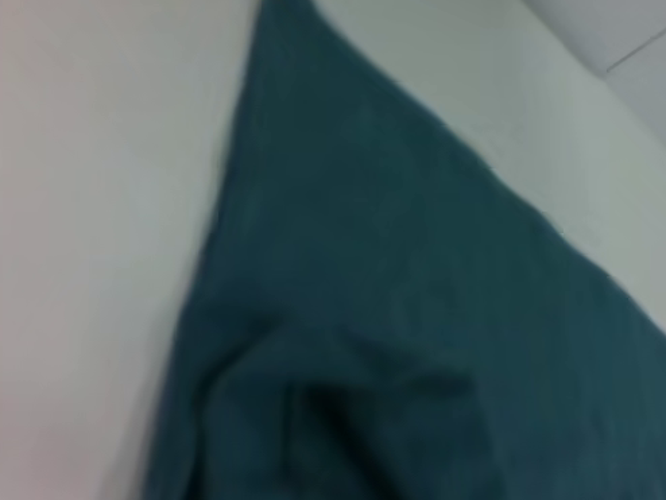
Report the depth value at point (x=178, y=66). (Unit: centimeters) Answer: It's 35.3cm away.
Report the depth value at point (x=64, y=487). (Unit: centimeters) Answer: It's 21.9cm away.
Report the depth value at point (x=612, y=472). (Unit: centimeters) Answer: It's 45.4cm away.
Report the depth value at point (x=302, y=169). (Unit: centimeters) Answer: It's 37.9cm away.
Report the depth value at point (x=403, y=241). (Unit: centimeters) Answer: It's 41.4cm away.
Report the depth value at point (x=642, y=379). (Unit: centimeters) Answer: It's 55.4cm away.
